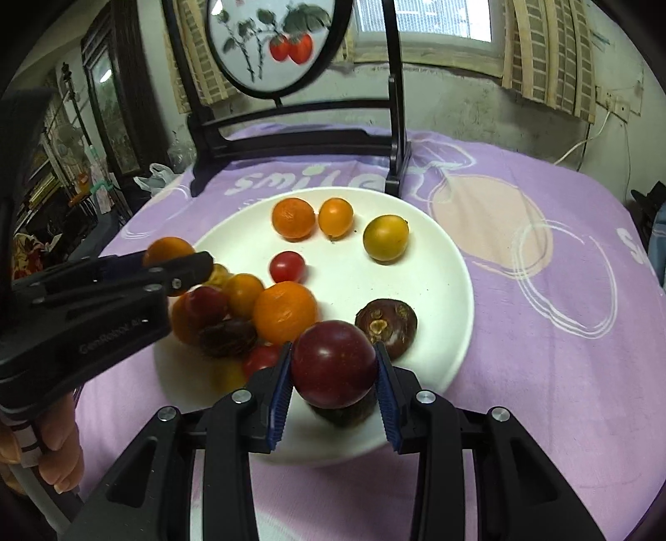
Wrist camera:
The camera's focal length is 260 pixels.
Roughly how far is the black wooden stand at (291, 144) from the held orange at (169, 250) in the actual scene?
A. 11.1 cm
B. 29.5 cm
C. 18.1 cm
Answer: B
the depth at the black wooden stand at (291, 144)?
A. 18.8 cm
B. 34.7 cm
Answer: B
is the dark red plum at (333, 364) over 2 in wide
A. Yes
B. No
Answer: B
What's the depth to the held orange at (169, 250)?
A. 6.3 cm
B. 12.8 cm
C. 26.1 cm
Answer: B
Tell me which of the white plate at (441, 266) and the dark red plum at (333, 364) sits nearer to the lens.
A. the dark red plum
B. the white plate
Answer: A
